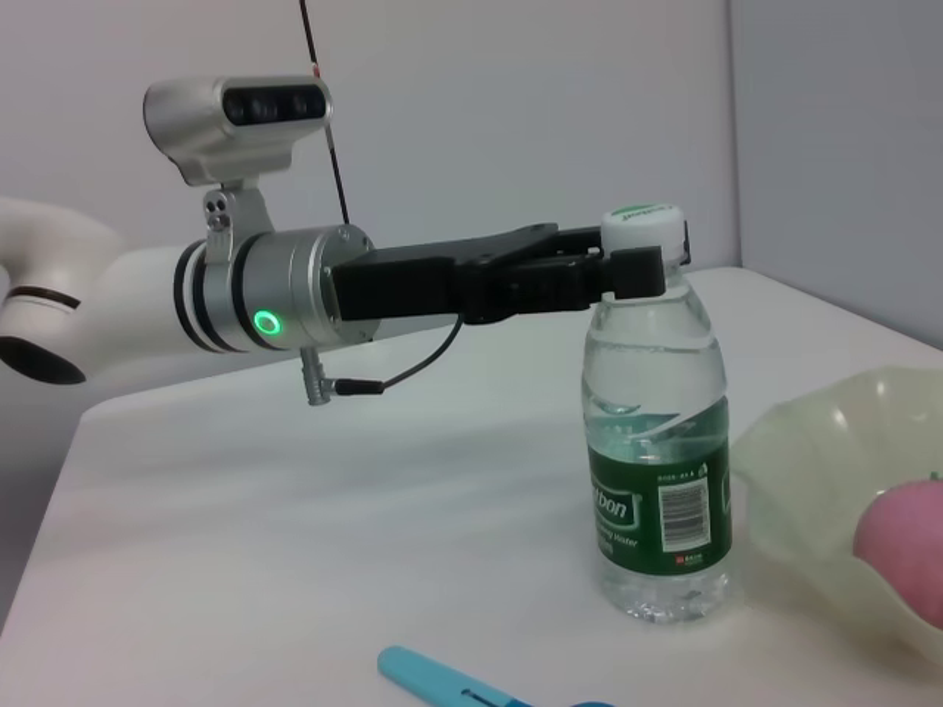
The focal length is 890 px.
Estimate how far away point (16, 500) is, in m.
0.753
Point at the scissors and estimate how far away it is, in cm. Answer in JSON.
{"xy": [450, 681], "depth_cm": 36.3}
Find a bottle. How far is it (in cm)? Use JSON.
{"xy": [653, 364], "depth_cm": 35.3}
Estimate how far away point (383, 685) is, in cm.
37.6
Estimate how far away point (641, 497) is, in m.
0.365
